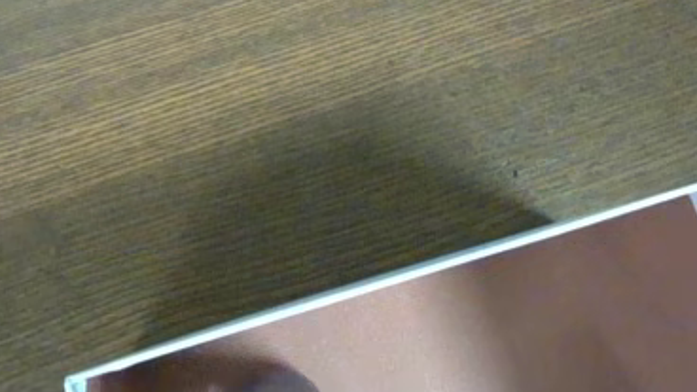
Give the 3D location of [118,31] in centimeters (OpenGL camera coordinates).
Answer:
(-9.9, 7.1, -26.1)

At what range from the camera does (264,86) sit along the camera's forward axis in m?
0.266

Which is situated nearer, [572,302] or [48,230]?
[48,230]

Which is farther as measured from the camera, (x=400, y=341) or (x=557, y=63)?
(x=557, y=63)

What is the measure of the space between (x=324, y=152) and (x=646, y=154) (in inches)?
5.83

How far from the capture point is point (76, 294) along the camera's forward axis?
23.6cm

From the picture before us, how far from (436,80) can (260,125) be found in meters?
0.082

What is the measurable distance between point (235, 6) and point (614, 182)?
0.611 feet

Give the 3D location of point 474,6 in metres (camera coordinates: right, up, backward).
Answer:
(0.057, 0.087, -0.293)

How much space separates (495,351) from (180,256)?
13.7 centimetres

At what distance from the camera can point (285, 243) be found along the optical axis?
253 millimetres

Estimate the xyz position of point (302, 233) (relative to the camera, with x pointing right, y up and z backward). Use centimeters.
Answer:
(-2.0, -1.6, -25.5)

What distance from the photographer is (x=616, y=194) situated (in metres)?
0.285

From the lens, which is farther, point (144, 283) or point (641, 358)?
point (641, 358)

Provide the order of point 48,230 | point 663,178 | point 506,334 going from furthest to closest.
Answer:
1. point 663,178
2. point 506,334
3. point 48,230

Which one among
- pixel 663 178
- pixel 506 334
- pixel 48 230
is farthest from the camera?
pixel 663 178

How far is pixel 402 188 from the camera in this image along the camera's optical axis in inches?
10.51

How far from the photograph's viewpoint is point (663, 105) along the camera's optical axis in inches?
11.69

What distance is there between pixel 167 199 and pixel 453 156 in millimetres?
124

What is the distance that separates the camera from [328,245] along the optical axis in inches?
10.08

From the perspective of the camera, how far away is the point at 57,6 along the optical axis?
0.259 metres

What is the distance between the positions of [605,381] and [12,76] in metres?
0.280

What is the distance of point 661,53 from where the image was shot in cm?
30.2
